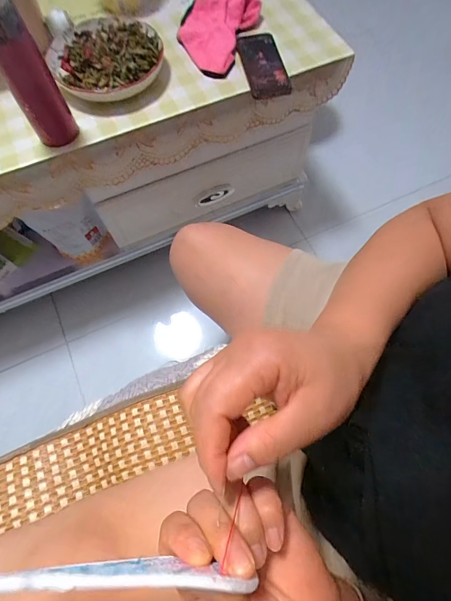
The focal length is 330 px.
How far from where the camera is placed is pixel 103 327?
1.027 metres

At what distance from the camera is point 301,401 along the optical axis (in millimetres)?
176

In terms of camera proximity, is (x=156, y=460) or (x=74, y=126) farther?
(x=74, y=126)

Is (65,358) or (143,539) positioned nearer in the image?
(143,539)

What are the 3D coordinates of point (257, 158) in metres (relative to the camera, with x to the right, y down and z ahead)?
(0.086, -0.376, 0.869)

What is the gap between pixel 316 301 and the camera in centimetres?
45.5

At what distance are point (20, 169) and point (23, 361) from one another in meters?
0.625

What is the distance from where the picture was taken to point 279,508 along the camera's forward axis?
192 millimetres

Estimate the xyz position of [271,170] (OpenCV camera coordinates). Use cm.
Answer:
(13.3, -37.1, 93.6)

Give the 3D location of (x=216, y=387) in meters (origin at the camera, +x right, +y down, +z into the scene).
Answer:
(-0.005, 0.045, 0.172)

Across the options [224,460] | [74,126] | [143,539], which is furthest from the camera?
[74,126]

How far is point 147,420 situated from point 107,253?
567 mm

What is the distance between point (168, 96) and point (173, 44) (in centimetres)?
15.2

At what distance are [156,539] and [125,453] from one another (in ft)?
0.575

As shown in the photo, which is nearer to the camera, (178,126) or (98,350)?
(178,126)

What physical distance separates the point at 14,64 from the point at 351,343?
575 mm

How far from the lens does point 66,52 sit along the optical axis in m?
0.617

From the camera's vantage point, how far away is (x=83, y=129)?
22.92 inches

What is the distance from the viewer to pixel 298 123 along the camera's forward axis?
0.782 metres

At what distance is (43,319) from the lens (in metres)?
0.958

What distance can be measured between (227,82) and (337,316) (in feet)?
1.981

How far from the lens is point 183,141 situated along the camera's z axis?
0.659 metres

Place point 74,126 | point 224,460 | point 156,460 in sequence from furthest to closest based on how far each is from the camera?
point 74,126, point 156,460, point 224,460
